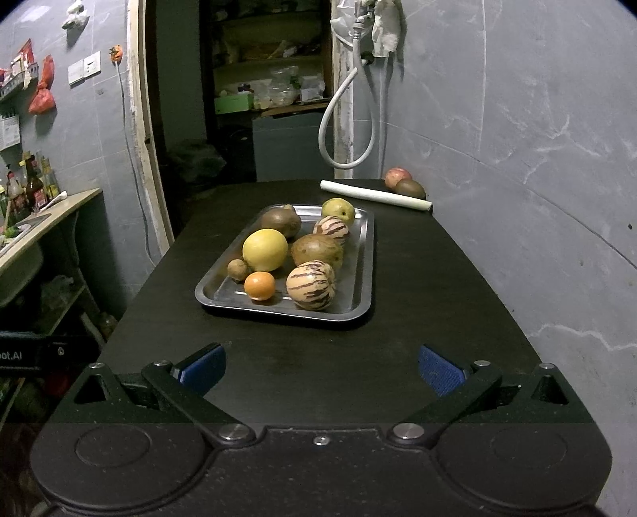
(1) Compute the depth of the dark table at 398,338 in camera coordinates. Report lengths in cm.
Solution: Estimated at 29 centimeters.
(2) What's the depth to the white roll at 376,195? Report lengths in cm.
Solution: The camera is 59 centimeters from the white roll at 376,195.
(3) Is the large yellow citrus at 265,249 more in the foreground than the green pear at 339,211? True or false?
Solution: true
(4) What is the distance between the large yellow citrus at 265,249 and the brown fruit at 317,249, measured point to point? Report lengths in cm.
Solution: roughly 7 centimeters
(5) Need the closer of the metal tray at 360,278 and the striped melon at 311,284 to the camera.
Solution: The striped melon is nearer the lens.
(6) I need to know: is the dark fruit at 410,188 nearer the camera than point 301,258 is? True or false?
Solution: false
